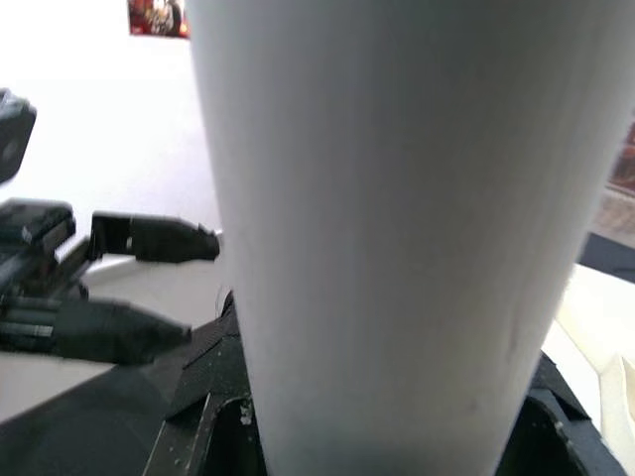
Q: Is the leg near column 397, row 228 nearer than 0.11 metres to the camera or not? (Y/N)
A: Y
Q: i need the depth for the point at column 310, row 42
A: approx. 40 millimetres
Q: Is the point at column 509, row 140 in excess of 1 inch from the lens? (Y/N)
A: Y
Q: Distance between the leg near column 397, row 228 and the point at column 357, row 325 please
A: approx. 15 millimetres
